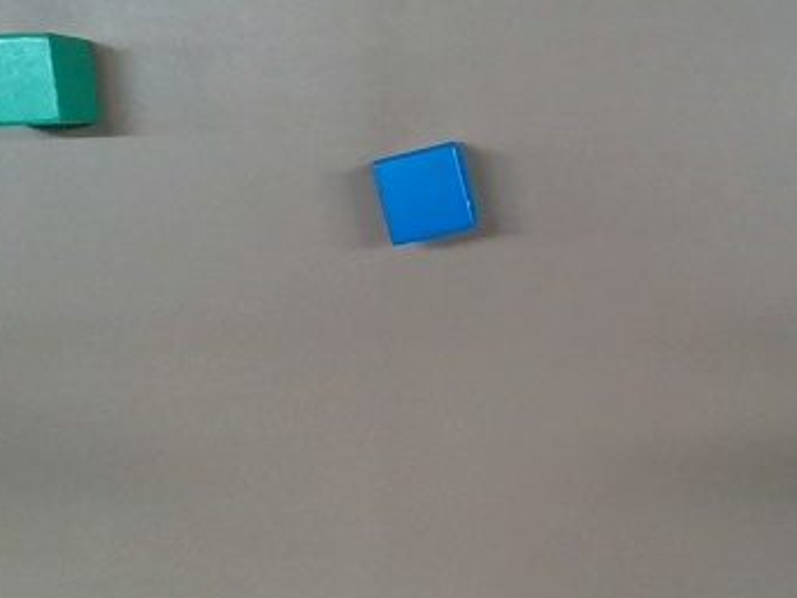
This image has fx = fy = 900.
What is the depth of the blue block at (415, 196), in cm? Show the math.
True size ≈ 5.3 cm
Edges: (380, 205), (471, 184)
Size in pixels = √((471 − 380)² + (205 − 184)²) = 93 px
Distance from the camera = focal length × true size / size in pixels = 900 × 5.3 / 93 = 51.3 cm
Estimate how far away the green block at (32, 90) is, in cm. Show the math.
True size ≈ 5.1 cm
Edges: (32, 33), (32, 126)
Size in pixels = 126 − 33 = 93 px
Distance from the camera = focal length × true size / size in pixels = 900 × 5.1 / 93 = 49.4 cm
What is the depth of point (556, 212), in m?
0.559
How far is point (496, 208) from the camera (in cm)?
55.9
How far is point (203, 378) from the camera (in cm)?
59.5
